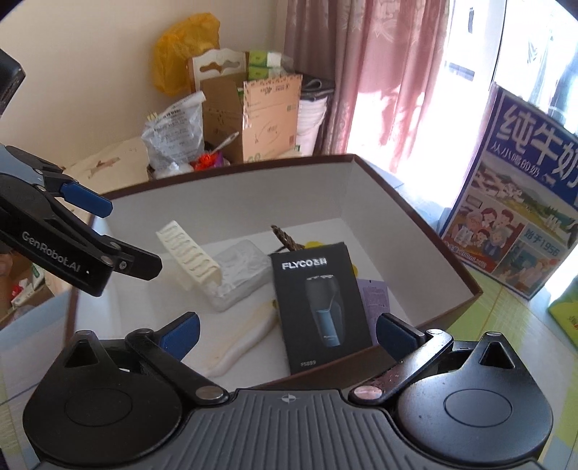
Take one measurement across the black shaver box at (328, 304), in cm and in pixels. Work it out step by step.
Physical size ≈ 7.9 cm
Edge pixels: (280, 314), (361, 298)
Apparent size = sqrt((361 - 280)^2 + (314 - 298)^2) = 83 px
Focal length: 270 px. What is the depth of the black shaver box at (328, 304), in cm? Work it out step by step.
Depth = focal length * physical size / apparent size = 270 * 7.9 / 83 = 25.7 cm
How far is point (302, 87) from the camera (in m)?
1.196
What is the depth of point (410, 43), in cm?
91.0
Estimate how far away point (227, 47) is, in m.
1.331
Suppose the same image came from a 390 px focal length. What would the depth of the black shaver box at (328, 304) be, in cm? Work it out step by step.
Depth = focal length * physical size / apparent size = 390 * 7.9 / 83 = 37.1 cm
